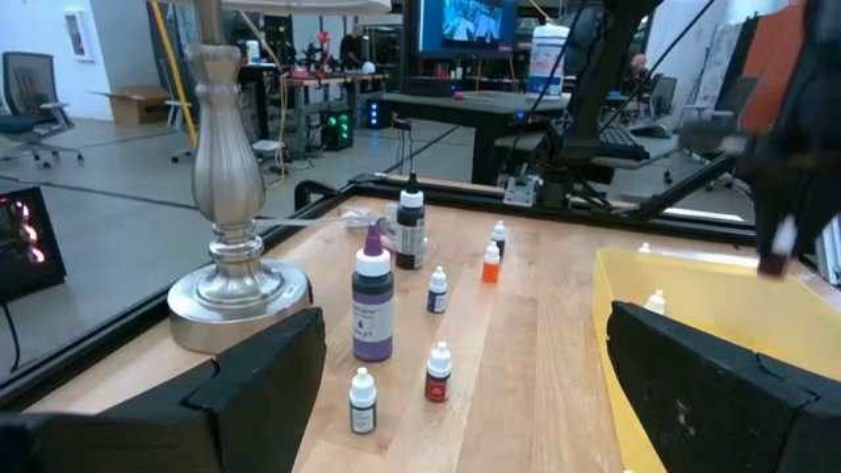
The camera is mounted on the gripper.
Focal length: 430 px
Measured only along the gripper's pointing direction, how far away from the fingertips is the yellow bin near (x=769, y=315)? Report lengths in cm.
26.2
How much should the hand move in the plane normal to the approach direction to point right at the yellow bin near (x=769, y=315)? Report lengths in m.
right: 0.323, down: 0.152
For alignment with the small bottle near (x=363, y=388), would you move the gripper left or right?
left
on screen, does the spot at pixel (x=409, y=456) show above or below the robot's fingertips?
below
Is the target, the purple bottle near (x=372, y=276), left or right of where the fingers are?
left
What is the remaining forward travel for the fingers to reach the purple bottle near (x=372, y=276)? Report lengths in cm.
20.5
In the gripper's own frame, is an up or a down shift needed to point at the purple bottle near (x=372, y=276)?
down
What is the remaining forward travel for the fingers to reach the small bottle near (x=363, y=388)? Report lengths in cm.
13.5
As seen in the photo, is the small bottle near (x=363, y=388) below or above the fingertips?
below
